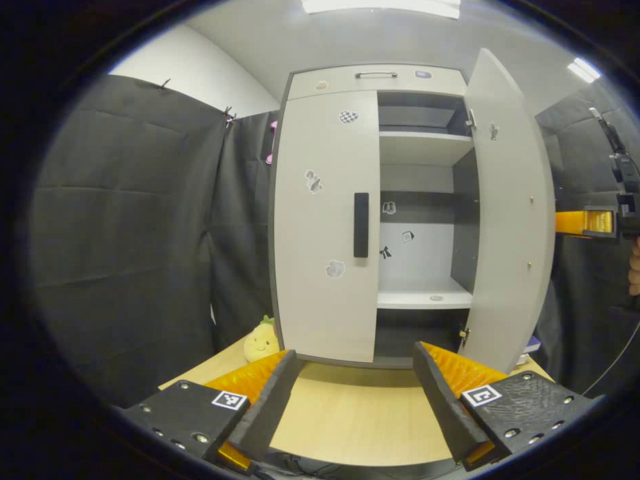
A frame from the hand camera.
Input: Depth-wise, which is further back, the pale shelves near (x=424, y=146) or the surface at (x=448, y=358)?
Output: The more distant is the pale shelves near (x=424, y=146).
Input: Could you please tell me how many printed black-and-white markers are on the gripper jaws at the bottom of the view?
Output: Two markers
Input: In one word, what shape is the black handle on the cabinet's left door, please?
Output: Rectangular
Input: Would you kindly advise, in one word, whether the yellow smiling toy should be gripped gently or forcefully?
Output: Gently
